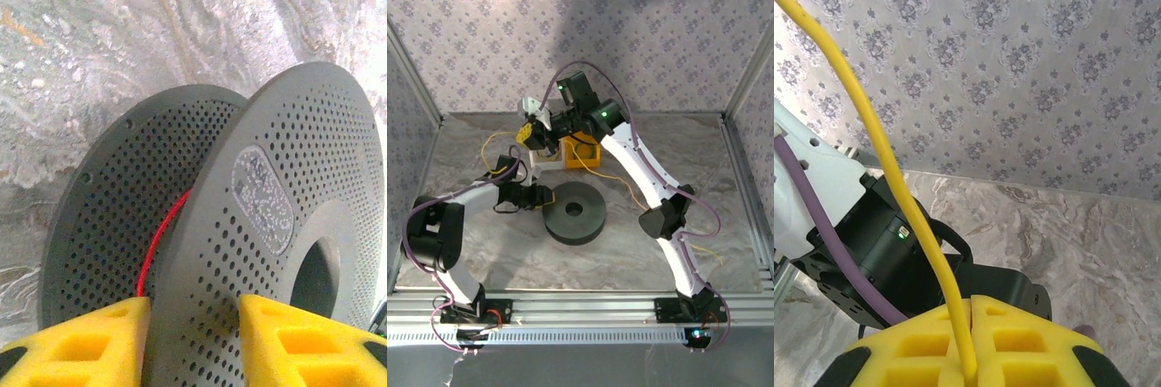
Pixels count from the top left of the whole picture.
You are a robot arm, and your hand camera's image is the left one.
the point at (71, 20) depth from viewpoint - 4.6 inches
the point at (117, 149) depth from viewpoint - 5.2 inches
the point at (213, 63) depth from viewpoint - 6.8 inches
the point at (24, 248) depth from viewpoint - 4.4 inches
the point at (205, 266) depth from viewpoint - 3.2 inches
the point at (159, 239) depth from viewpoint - 5.9 inches
